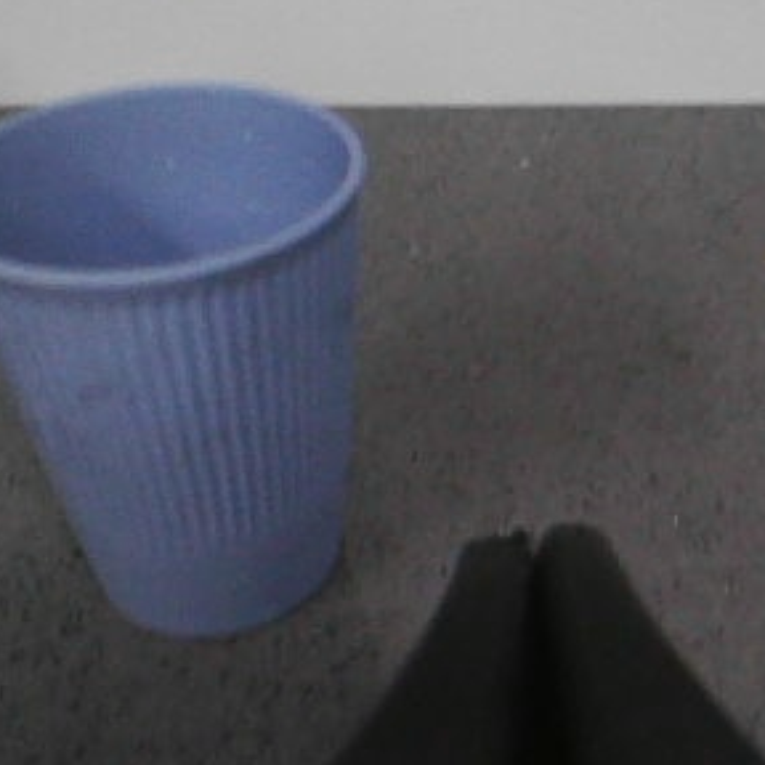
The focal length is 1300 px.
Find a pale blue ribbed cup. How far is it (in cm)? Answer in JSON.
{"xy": [152, 237], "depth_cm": 29.2}
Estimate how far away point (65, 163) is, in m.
0.279
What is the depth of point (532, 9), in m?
0.511
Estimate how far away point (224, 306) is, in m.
0.229
